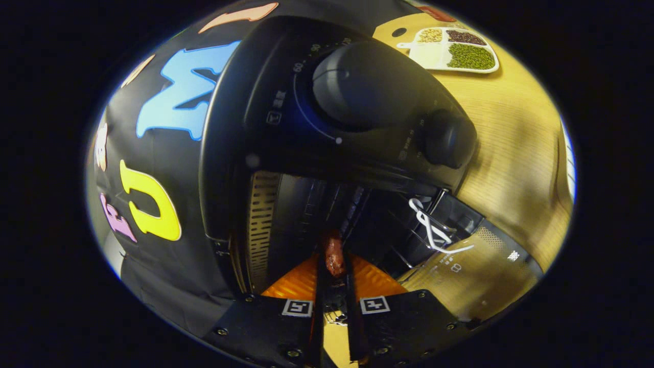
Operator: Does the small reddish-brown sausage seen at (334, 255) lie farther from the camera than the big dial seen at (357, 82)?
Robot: yes
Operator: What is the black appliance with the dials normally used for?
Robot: It is normally used for baking, toasting or heating food.
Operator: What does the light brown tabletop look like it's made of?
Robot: It looks like it's made of wood or a wood-effect material.
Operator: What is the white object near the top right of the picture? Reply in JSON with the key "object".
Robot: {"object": "divided tray"}
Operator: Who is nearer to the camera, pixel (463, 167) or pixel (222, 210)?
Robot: pixel (222, 210)
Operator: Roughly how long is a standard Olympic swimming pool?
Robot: 50 metres
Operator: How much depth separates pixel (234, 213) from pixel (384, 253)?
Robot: around 8.3 centimeters
